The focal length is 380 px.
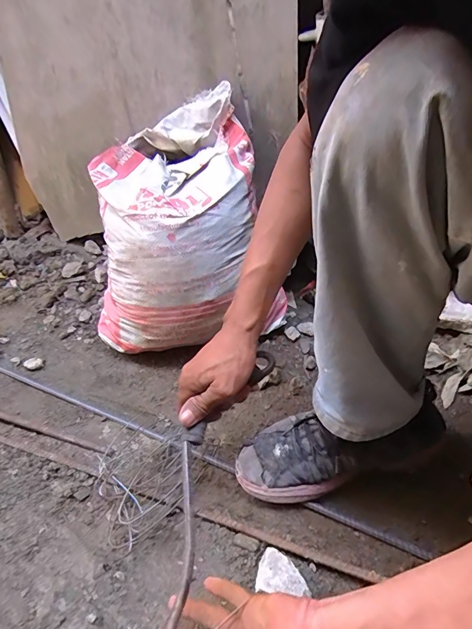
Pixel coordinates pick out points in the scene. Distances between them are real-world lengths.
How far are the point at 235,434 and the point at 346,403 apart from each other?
257mm

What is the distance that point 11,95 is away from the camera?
95.9 centimetres

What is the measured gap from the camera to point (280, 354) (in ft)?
2.33

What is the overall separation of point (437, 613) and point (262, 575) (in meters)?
0.21

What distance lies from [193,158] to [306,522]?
0.62 meters

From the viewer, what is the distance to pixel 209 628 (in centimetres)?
33.8

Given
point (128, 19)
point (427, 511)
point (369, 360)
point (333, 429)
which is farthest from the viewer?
point (128, 19)

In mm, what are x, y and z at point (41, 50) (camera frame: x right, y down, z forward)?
(-455, -621, 891)

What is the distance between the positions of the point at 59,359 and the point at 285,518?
0.51 m

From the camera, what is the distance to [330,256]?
0.29 meters

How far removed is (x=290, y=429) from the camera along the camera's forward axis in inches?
20.21

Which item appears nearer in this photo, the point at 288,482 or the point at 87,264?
the point at 288,482

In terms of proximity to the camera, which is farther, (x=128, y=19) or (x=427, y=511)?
(x=128, y=19)

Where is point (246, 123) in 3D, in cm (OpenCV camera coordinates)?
(2.1, -39.1, 77.8)

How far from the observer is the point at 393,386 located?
1.271 ft

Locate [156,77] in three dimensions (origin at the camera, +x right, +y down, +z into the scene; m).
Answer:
(-0.168, -0.504, 0.808)

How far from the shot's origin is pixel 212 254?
0.61 metres

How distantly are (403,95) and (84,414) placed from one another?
606 mm

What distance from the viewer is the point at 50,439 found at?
1.907 ft

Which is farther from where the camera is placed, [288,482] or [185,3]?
[185,3]

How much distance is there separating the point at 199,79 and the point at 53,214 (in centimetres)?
55.6

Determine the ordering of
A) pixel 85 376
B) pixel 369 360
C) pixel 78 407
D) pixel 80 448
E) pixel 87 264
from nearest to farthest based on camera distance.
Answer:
pixel 369 360 → pixel 80 448 → pixel 78 407 → pixel 85 376 → pixel 87 264

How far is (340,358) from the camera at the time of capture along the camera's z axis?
34.4cm
